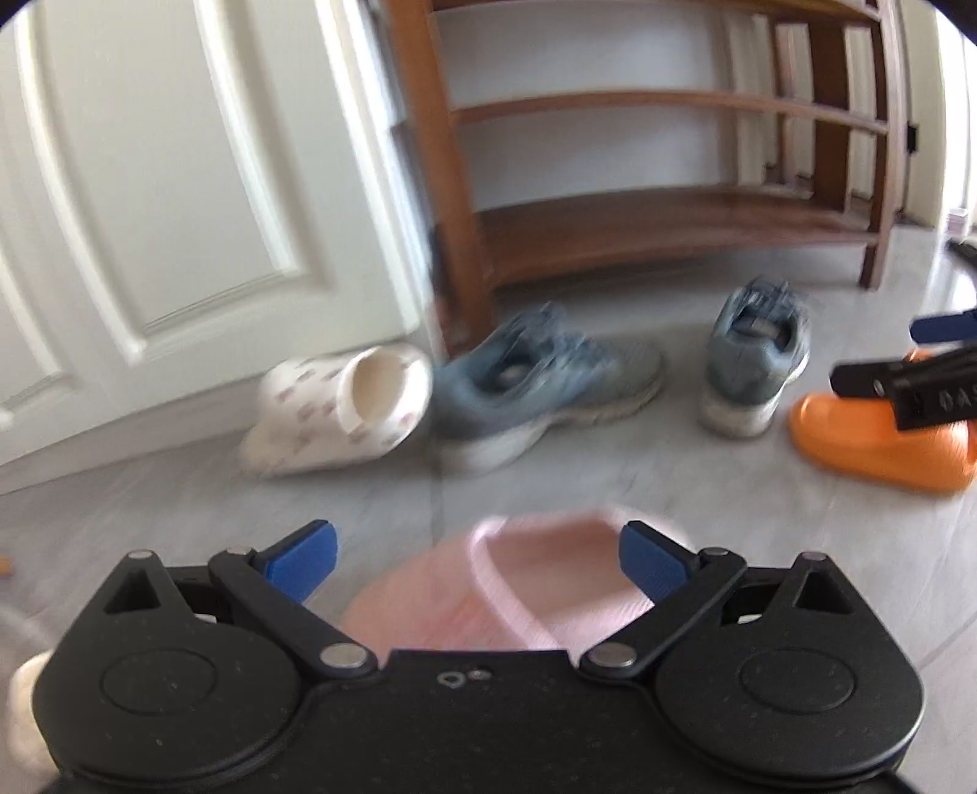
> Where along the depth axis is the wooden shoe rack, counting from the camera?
about 54.9 centimeters
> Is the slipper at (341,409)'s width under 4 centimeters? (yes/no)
no
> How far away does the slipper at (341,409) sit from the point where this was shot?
about 34.4 centimeters
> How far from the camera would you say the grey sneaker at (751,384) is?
about 33.3 centimeters
